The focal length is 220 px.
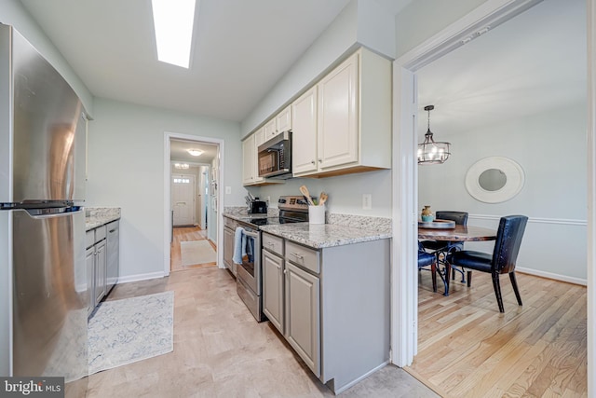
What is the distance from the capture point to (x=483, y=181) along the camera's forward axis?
13.4 feet

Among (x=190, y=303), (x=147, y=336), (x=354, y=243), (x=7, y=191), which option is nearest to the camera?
(x=7, y=191)

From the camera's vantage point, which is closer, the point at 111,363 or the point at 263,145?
the point at 111,363

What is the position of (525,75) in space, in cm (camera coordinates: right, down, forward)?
(240, -130, 237)

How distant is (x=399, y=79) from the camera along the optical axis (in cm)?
157

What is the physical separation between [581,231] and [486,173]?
1.40 meters

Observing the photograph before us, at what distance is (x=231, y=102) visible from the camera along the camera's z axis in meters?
3.07

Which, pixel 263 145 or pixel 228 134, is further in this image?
pixel 228 134

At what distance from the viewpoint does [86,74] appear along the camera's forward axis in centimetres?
238

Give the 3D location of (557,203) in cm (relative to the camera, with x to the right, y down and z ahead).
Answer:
(376, 7, 327)

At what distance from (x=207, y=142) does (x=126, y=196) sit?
1.37 meters

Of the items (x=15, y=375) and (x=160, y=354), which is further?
(x=160, y=354)

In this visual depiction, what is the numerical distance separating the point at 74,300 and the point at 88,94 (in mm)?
2801

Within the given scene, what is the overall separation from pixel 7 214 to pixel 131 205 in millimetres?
2780

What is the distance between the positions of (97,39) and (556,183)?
5.70 metres

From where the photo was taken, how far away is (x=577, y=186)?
310 cm

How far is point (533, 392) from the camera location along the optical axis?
1.35 metres

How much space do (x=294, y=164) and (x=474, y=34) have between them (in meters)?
1.54

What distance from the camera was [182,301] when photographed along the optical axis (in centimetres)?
248

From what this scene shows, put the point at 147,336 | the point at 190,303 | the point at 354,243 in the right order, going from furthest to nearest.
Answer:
the point at 190,303 > the point at 147,336 > the point at 354,243

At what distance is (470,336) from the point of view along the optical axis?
1892 millimetres

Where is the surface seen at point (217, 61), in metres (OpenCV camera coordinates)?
(-0.77, -1.32, 2.16)

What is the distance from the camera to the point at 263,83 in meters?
2.57
